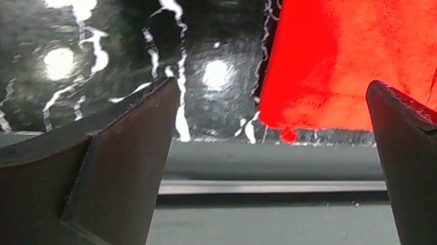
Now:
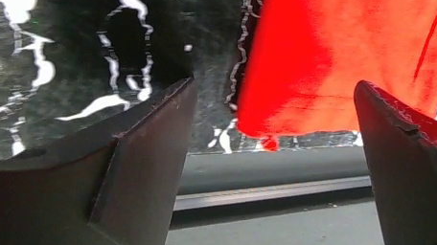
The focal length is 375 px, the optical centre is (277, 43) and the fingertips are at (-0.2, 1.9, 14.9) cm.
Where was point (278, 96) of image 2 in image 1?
[294, 91]
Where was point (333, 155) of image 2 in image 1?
[357, 156]
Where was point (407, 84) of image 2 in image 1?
[425, 88]
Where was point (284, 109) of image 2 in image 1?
[300, 104]
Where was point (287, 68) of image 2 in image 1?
[303, 66]
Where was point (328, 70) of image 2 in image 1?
[343, 70]
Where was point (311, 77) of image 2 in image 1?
[327, 76]
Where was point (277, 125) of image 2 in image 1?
[294, 118]
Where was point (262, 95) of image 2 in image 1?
[278, 89]
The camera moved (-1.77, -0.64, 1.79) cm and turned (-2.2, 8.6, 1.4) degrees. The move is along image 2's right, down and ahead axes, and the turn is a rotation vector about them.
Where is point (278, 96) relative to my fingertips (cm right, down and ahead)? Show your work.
Match in image 1: (294, 91)
Lens distortion: small
Corrected for the turn = (294, 91) rotated by (2.2, -8.6, -1.4) degrees = (239, 77)
Disparity in x = 239 - 278 = -39 px
Pixels from centre = 239 - 277 = -38 px
Depth = (focal length * move right - pixels from centre * move ahead) / disparity = (375 * (-1.77) - (-38) * 1.79) / (-39) = (-663.75 - (-68.02)) / (-39) = -595.73 / (-39) = 15.3 cm
Right of the camera = (x - centre x) * depth / focal length = (278 - 277) * 15.3 / 375 = 0.0 cm
Down from the camera = (y - centre y) * depth / focal length = (96 - 43) * 15.3 / 375 = 2.2 cm
From the fingertips = (right, down, depth) - fingertips = (0.0, 2.2, 15.3) - (-0.2, 1.9, 14.9) = (0.2, 0.3, 0.4) cm
Between the fingers? yes
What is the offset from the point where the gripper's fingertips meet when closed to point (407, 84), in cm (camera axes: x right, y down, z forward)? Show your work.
Match in image 1: (425, 88)
Lens distortion: small
Corrected for the turn = (425, 88) rotated by (2.2, -8.6, -1.4) degrees = (364, 69)
Disparity in x = 364 - 407 = -43 px
Pixels from centre = 364 - 277 = 87 px
Depth = (focal length * move right - pixels from centre * move ahead) / disparity = (375 * (-1.77) - 87 * 1.79) / (-43) = (-663.75 - 155.73) / (-43) = -819.48 / (-43) = 19.1 cm
Right of the camera = (x - centre x) * depth / focal length = (407 - 277) * 19.1 / 375 = 6.6 cm
Down from the camera = (y - centre y) * depth / focal length = (84 - 43) * 19.1 / 375 = 2.1 cm
From the fingertips = (right, down, depth) - fingertips = (6.6, 2.1, 19.1) - (-0.2, 1.9, 14.9) = (6.8, 0.2, 4.2) cm
Between the fingers? no
